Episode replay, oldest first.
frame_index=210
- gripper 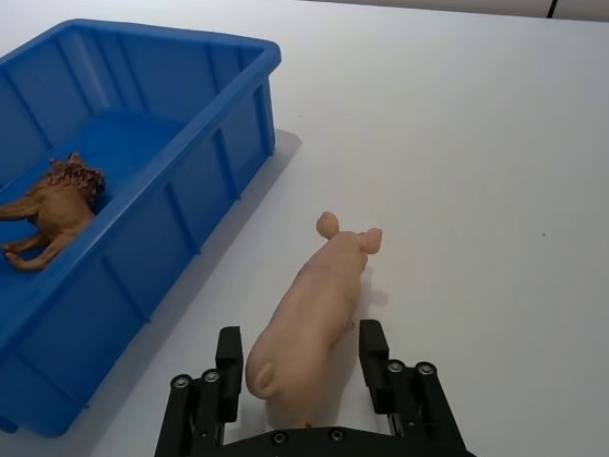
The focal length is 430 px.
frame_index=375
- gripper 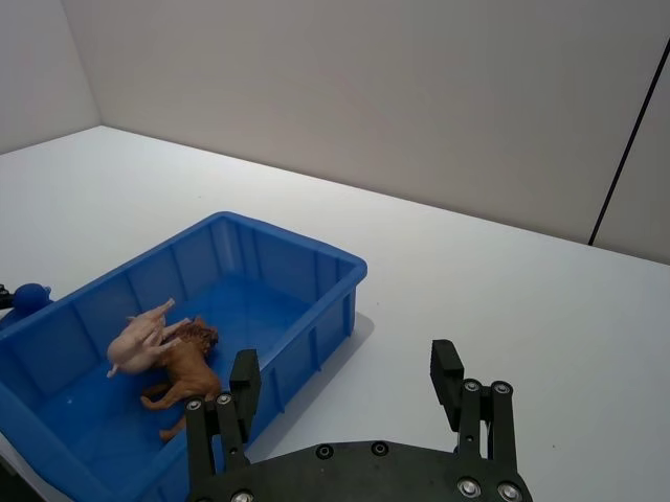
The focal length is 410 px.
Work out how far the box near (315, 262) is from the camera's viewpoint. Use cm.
37.6

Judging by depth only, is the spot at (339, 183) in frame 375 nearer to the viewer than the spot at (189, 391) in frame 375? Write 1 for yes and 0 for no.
0

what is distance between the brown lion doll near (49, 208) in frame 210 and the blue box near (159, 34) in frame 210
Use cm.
14.0

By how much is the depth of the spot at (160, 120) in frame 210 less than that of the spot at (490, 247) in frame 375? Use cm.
15.3

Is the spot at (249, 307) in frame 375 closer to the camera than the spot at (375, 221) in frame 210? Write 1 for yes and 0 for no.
0

